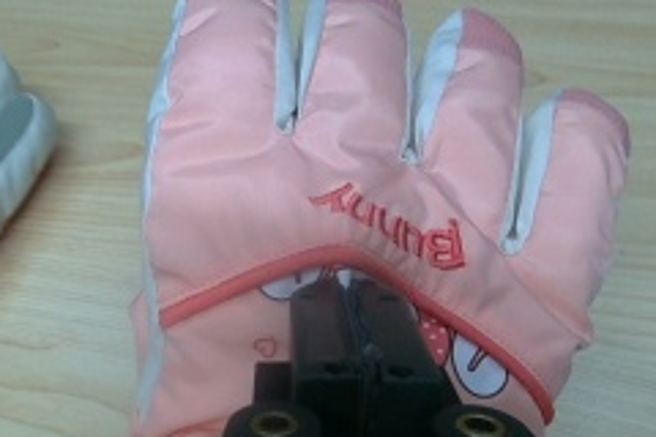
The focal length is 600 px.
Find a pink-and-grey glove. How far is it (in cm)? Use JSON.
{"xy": [334, 165], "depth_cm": 12.4}
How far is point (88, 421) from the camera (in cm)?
19.5
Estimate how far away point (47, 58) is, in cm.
28.9
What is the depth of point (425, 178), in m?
0.132
